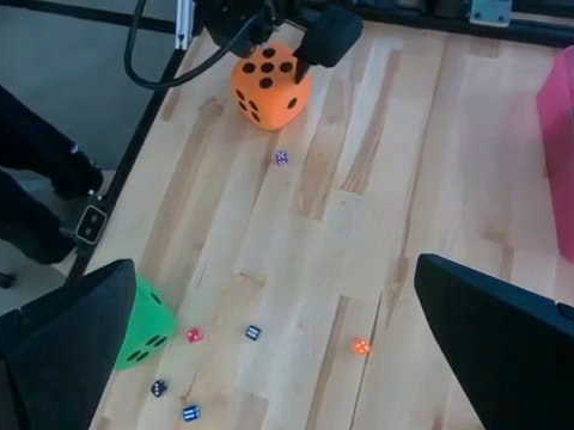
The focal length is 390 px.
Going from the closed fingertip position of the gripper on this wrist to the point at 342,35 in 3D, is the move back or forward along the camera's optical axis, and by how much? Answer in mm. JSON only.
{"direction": "forward", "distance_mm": 270}

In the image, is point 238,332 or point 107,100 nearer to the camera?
point 238,332

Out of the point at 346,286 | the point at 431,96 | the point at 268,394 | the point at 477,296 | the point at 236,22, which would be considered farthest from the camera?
the point at 431,96

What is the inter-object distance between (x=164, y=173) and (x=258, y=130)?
0.144 metres

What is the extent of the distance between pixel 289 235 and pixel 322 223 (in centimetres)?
4.3

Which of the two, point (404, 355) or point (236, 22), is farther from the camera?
point (404, 355)

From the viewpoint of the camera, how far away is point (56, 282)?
1.287 metres

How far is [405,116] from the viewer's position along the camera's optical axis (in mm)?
541

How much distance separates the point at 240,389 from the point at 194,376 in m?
0.056

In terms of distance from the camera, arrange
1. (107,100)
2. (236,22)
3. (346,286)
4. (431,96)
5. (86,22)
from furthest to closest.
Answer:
(86,22), (107,100), (431,96), (346,286), (236,22)

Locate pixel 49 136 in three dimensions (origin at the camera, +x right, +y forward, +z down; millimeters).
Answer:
(-675, 1041, -223)

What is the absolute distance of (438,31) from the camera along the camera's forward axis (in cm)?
58.7

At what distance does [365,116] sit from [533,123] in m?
0.210

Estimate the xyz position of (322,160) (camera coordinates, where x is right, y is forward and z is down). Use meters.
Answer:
(0.045, 0.524, -0.072)

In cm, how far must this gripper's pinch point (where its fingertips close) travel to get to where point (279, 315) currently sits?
36.3

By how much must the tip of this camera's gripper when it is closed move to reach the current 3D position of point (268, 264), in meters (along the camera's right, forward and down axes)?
(-0.023, 0.370, 0.043)

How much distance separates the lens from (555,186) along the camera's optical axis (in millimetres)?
488

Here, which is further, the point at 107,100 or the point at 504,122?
the point at 107,100

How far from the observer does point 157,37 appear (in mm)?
1674

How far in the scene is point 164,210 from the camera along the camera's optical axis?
50.8 centimetres

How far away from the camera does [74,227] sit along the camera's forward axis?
44.9 centimetres

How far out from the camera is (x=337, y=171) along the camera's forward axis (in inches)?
20.38

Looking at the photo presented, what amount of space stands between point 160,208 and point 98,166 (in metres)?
1.115

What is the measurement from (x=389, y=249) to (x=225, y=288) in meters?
0.203

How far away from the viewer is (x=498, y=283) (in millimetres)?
92

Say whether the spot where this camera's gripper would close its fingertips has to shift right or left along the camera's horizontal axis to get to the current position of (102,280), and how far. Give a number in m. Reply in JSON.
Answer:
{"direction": "left", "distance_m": 0.041}

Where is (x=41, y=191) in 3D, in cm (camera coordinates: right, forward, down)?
(-85.3, 126.8, -8.1)
